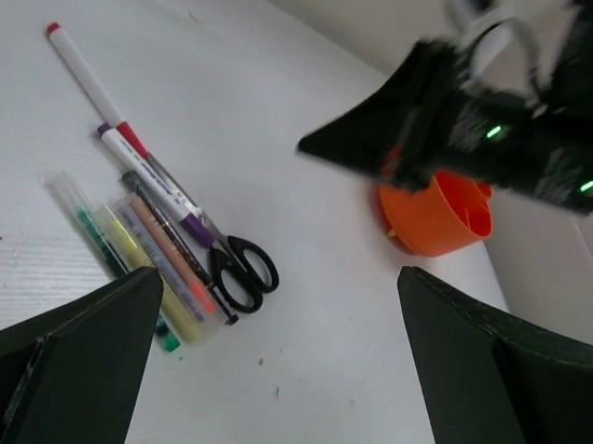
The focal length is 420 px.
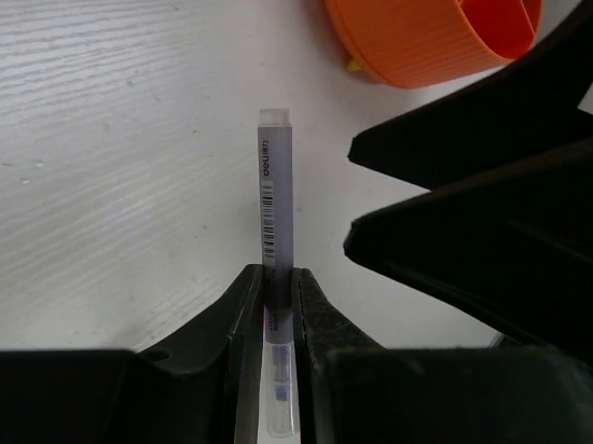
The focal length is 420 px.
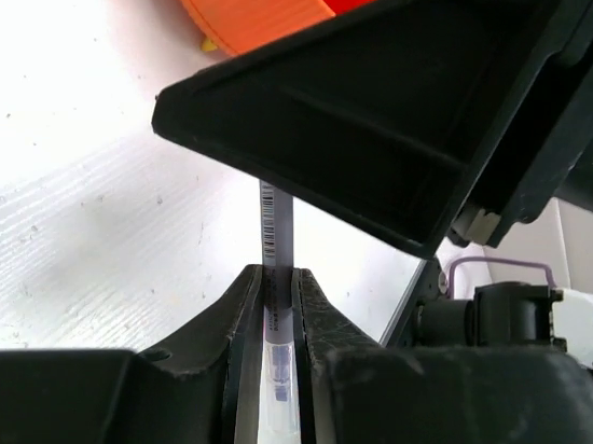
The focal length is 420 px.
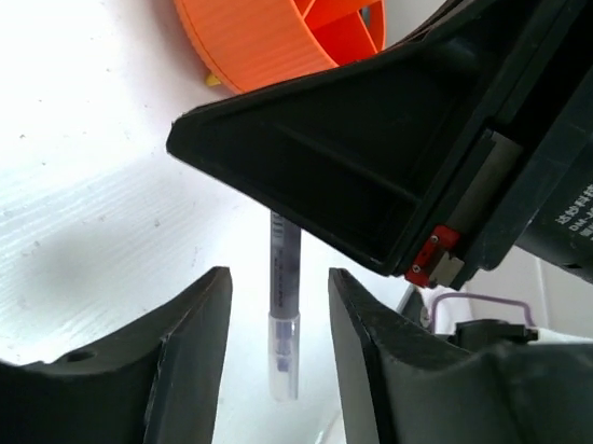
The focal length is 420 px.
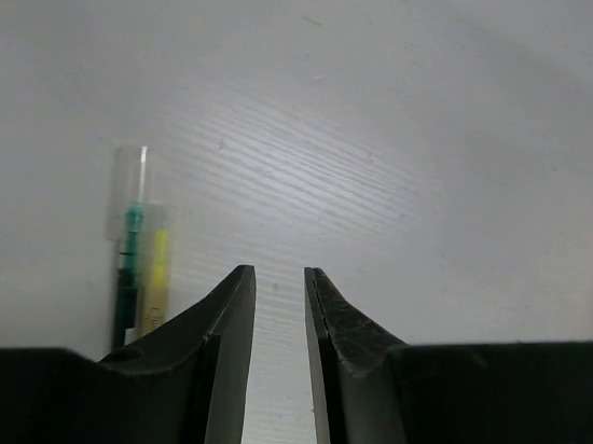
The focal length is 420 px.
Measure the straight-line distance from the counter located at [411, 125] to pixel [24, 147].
20.7 cm

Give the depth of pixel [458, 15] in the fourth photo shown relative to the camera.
10.7 cm

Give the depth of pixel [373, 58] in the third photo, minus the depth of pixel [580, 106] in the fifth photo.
-22.2 cm

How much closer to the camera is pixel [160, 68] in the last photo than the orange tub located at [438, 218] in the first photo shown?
29.7 cm

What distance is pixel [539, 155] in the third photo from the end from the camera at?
10.2 cm

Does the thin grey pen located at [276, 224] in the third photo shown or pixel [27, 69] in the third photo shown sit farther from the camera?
pixel [27, 69] in the third photo shown

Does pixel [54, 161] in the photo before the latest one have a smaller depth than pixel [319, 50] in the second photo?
yes

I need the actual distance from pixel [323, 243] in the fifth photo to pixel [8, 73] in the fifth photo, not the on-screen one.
16.9 cm

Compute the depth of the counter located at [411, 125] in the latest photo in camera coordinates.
26.2 cm

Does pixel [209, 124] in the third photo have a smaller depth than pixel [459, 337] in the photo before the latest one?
yes

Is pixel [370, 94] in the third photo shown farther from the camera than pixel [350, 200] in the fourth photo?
no

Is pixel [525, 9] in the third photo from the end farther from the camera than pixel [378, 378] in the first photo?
no

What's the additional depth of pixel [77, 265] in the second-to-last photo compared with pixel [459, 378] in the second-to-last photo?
17.0 cm

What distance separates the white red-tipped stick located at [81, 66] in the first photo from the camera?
32.7 cm

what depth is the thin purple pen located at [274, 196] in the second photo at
13.9 cm

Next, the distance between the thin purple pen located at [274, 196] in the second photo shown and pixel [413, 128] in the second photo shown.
7.1 cm

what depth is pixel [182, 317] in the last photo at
9.6 cm

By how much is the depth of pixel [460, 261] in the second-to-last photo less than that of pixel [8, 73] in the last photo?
6.2 cm

